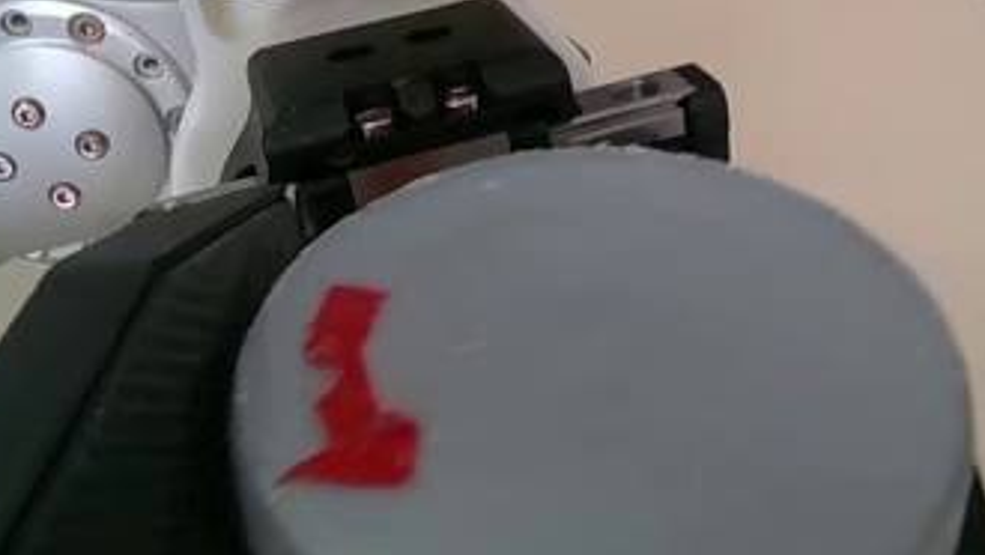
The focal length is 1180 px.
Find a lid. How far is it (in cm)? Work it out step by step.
Location: (601, 428)
Edge pixels: (237, 455), (968, 455)
Size in pixels = 968 - 237 = 731 px
True size ≈ 4.3 cm
Distance from the camera = focal length · true size / size in pixels = 1180 · 4.3 / 731 = 6.9 cm
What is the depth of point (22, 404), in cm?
6.1
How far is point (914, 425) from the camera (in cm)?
7.0
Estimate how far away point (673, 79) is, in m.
0.150
